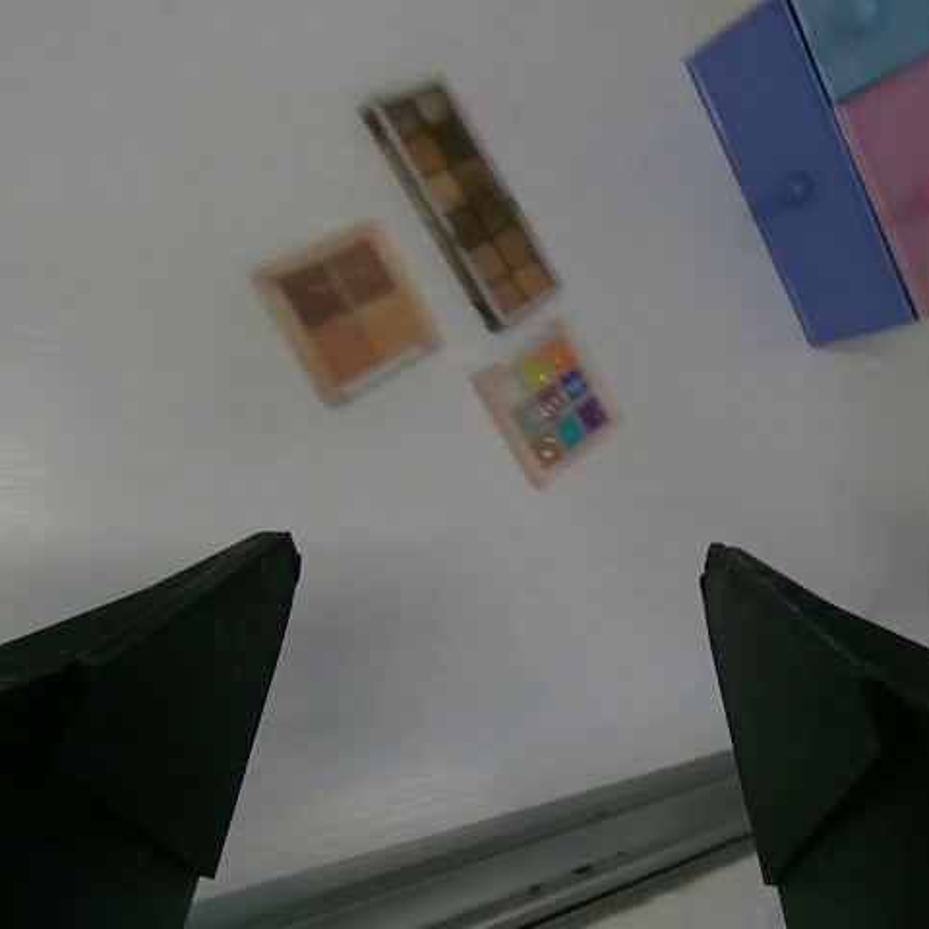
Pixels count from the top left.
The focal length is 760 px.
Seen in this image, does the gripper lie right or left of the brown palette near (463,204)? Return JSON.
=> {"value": "right"}
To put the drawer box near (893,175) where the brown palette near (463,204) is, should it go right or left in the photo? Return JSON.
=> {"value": "left"}
